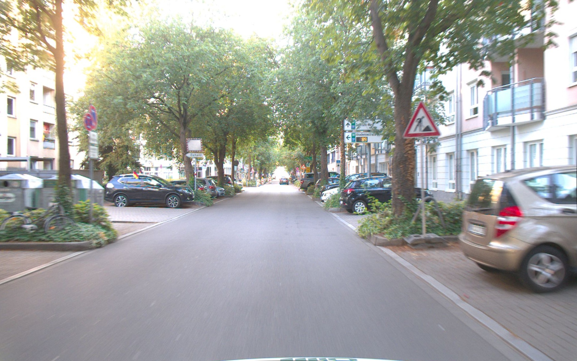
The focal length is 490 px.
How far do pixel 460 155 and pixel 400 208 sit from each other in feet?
45.3

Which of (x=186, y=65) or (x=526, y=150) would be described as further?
(x=186, y=65)

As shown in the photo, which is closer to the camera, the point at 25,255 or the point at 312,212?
the point at 25,255

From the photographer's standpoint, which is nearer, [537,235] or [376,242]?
[537,235]

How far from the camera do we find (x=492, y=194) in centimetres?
754

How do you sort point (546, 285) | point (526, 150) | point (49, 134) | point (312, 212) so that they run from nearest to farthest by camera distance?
point (546, 285)
point (526, 150)
point (312, 212)
point (49, 134)

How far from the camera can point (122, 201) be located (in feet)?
83.3

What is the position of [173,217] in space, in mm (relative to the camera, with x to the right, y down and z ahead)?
(-4869, 1572, 19796)

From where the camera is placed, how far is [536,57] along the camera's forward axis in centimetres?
1835

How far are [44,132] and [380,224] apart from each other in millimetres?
36439

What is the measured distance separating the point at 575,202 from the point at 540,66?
1385 cm

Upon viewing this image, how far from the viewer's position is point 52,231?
1124cm

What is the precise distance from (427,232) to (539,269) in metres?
4.21

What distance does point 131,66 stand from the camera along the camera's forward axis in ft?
72.8

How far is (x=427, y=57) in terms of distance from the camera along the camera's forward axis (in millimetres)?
12676

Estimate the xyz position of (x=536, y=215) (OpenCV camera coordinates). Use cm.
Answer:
(321, 48, 641)

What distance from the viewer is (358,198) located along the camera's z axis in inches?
805

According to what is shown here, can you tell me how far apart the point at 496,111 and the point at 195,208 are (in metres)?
15.3

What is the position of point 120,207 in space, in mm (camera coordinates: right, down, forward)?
(-8740, 1435, 24561)

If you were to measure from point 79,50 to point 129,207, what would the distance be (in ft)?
42.1

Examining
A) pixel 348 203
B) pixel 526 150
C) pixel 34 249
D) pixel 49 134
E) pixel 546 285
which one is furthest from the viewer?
pixel 49 134

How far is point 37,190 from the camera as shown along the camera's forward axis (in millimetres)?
13683

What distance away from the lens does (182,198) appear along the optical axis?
25602 mm
